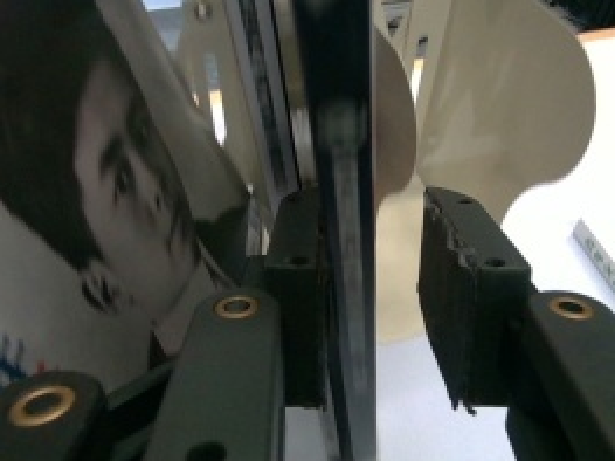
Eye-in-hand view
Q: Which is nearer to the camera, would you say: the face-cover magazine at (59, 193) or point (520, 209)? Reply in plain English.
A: The closer one is the face-cover magazine at (59, 193).
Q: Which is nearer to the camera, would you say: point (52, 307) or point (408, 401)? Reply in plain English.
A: The closer one is point (52, 307).
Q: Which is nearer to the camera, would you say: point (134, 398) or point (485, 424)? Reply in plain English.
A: The closer one is point (134, 398).
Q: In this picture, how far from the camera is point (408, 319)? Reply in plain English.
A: That's 0.314 m.
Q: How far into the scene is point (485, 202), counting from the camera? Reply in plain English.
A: Around 0.302 m.
